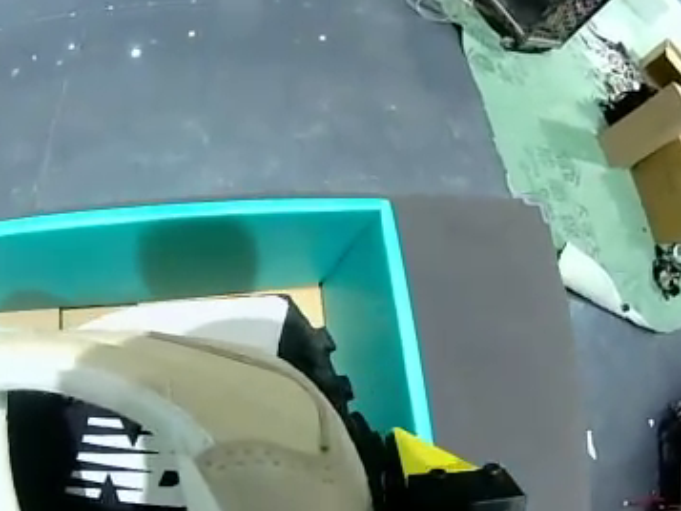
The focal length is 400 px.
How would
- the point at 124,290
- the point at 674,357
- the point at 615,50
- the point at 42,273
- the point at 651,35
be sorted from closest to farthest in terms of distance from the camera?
1. the point at 42,273
2. the point at 124,290
3. the point at 674,357
4. the point at 615,50
5. the point at 651,35

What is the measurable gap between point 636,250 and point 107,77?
238.5 cm

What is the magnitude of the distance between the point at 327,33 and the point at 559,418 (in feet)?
5.155

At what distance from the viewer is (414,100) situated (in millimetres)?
1458

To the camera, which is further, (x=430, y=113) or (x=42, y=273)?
(x=430, y=113)

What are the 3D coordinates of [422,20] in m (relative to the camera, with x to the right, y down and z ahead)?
(0.373, -1.129, 1.666)

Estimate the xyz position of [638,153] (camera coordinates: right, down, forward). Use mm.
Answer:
(1518, -563, 1630)

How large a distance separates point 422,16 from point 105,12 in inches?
55.99

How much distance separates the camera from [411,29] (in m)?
1.615

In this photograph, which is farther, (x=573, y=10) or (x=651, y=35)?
(x=651, y=35)

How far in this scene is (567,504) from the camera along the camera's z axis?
325 millimetres

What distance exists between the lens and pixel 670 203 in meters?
1.602

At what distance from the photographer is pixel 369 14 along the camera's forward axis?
157.7 cm

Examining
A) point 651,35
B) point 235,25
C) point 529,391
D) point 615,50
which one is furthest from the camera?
point 651,35

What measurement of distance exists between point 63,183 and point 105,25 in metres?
0.738

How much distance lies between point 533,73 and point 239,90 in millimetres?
1481

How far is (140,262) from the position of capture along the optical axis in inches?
8.28

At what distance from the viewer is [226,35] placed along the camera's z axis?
133.5 cm

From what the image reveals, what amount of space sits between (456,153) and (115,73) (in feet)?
4.180

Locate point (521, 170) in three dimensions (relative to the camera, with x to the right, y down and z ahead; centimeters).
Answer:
(72.9, -35.6, 150.5)

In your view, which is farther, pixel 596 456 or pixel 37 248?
pixel 596 456

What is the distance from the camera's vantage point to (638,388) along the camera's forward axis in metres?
1.361

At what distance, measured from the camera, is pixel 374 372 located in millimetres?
218
